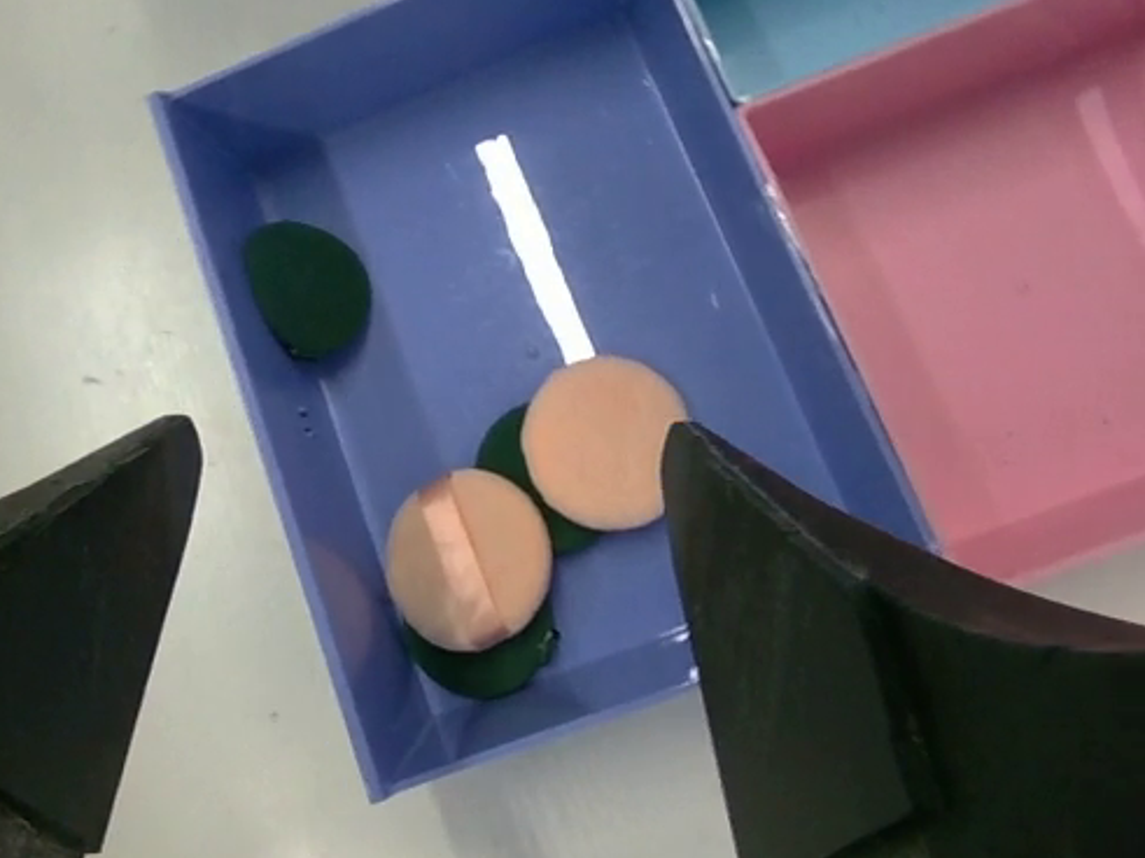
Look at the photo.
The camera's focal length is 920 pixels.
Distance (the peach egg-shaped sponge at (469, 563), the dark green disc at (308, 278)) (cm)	11.3
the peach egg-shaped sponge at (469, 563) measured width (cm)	5.5
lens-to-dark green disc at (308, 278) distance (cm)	32.6
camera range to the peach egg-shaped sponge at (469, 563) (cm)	30.0
